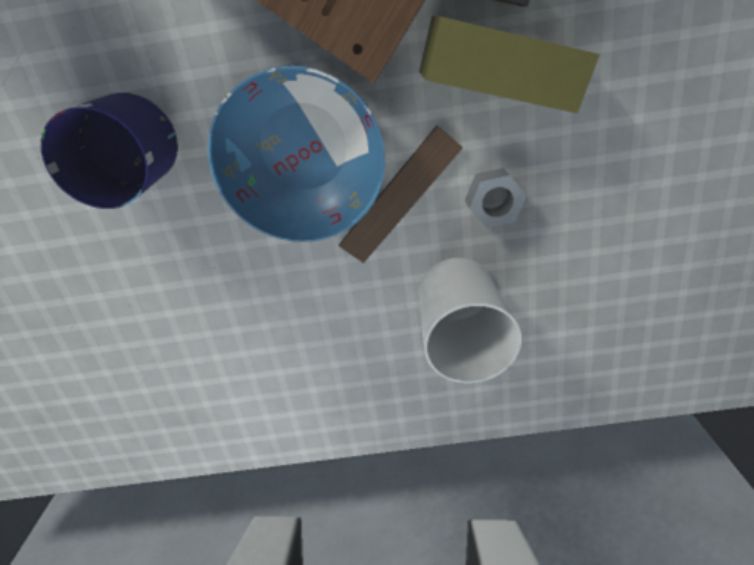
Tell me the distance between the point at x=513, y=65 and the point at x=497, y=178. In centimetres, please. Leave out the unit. 8.5
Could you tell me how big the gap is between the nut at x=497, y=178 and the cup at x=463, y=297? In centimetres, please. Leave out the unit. 3.6
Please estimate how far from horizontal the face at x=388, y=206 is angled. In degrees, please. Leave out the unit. 0
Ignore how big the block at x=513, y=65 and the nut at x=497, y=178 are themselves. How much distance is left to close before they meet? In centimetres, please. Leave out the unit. 5.4
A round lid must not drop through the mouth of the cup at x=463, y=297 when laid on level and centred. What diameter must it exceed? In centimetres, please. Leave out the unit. 6.8
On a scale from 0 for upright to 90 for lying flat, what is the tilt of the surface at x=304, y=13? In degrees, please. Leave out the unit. 90
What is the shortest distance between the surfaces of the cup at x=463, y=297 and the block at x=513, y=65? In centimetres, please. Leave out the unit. 13.3
